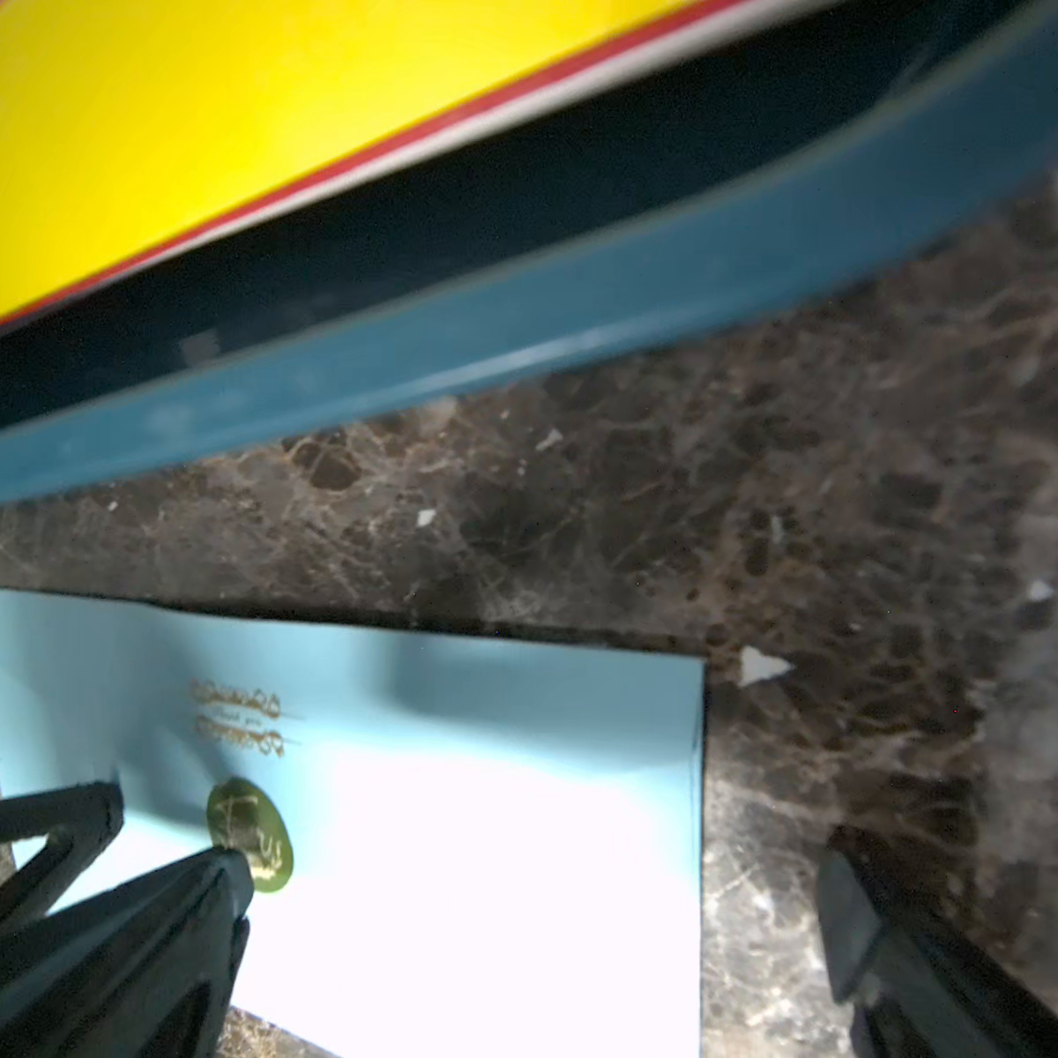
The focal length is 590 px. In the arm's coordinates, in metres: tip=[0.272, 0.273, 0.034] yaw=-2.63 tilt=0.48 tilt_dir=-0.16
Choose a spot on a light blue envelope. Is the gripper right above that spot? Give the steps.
Light blue envelope: pixel (480, 777)
Spot straight below the gripper: (575, 802)
Error right in the picture ~ -0.021 m
Error up in the picture ~ 0.000 m
Picture right, in the arm's axes = (cos(yaw), sin(yaw)) = (cos(-2.63), sin(-2.63)) = (-0.872, -0.490)
Picture up, in the arm's axes = (-sin(yaw), cos(yaw)) = (0.490, -0.872)
Move = error right * picture right + error up * picture up = -0.021 * (-0.872, -0.490) + 0.000 * (0.490, -0.872) = (0.018, 0.010) m
New position = tip + move = (0.272, 0.273) + (0.018, 0.010) = (0.290, 0.283) m
Distance to move = sqrt(0.018**2 + 0.010**2) = 0.021 m
Lined up (within 0.02 m)? 0.021 >= 0.02, so no
